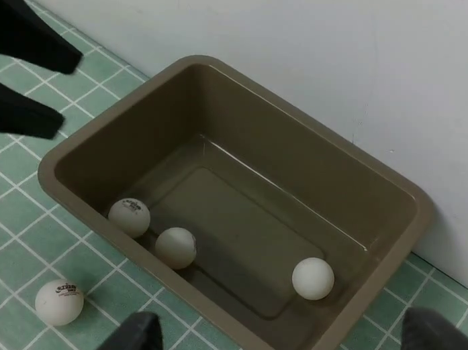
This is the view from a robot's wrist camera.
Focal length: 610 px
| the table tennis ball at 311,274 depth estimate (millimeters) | 565 |
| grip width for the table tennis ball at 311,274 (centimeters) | 3.9 |
